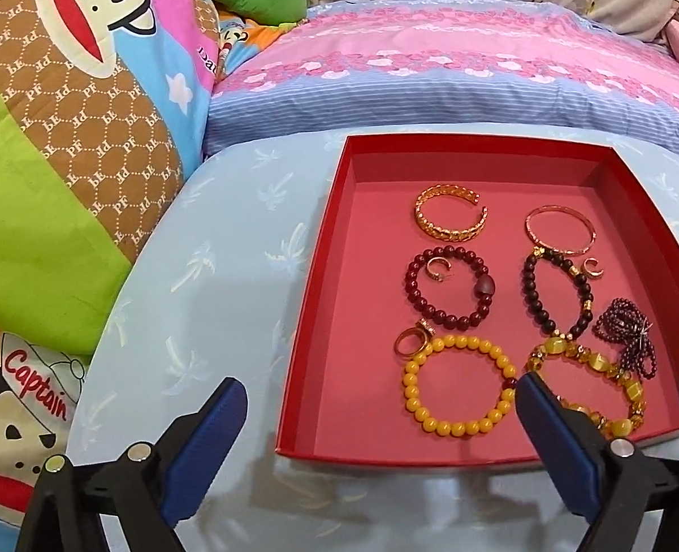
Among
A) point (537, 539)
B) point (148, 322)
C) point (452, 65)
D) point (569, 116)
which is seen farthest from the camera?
point (452, 65)

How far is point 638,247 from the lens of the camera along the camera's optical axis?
189 mm

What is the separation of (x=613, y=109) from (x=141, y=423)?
2.008ft

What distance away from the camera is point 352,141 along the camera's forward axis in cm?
27.7

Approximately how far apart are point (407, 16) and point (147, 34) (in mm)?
638

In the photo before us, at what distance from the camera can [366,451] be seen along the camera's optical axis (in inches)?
6.47

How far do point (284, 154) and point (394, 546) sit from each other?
370 millimetres

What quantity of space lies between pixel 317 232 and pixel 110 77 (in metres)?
0.284

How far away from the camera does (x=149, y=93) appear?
0.310m

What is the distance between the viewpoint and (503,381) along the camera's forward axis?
17.2 centimetres

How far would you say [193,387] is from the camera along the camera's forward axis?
207 mm

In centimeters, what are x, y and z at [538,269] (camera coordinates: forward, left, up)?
(21.5, -13.8, 0.5)

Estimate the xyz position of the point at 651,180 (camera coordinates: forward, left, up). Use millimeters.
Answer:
(253, -333, 106)

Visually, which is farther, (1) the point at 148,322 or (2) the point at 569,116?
(2) the point at 569,116

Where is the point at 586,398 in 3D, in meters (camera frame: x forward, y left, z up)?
(0.152, -0.138, -0.071)

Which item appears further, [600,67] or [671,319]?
[600,67]

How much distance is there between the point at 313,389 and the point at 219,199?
0.781ft

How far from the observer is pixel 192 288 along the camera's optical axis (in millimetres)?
263

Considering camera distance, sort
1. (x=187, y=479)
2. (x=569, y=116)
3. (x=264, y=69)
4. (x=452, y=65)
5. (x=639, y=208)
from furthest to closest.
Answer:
1. (x=264, y=69)
2. (x=452, y=65)
3. (x=569, y=116)
4. (x=639, y=208)
5. (x=187, y=479)

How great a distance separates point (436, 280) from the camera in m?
0.225

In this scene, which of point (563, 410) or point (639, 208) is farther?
point (639, 208)

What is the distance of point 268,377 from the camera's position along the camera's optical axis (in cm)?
20.4

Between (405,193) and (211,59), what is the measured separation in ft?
1.378
